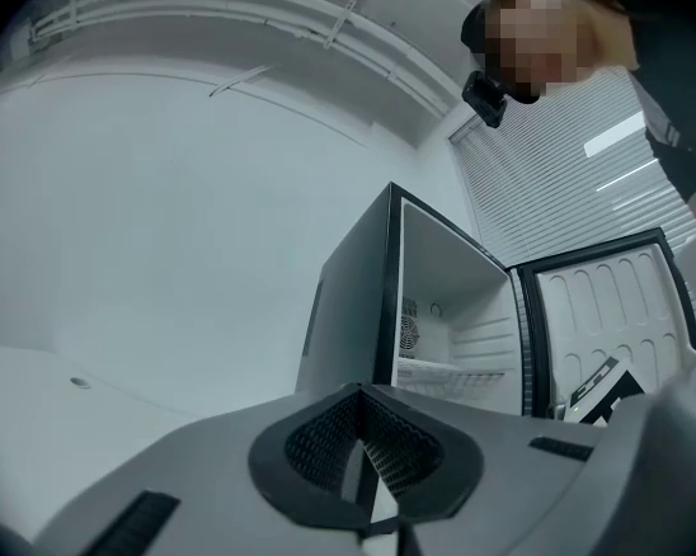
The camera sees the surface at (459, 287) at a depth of 18.1 in.
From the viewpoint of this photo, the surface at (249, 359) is 17.1 in away.
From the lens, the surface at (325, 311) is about 15.3 in away.
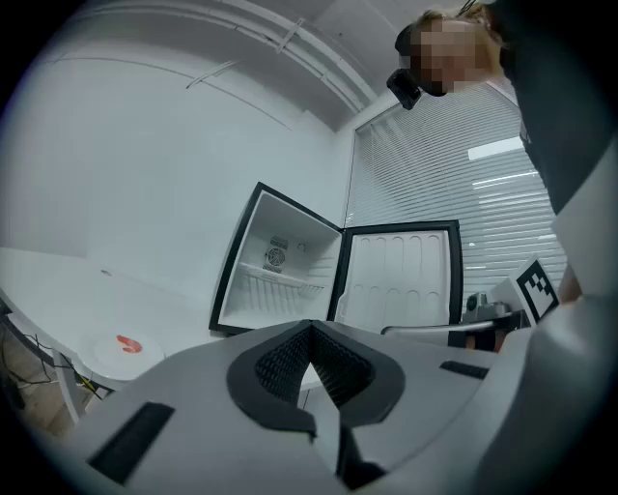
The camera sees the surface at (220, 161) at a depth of 27.7 in.
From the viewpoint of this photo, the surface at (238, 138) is 30.4 in away.
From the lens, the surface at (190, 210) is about 23.7 in away.
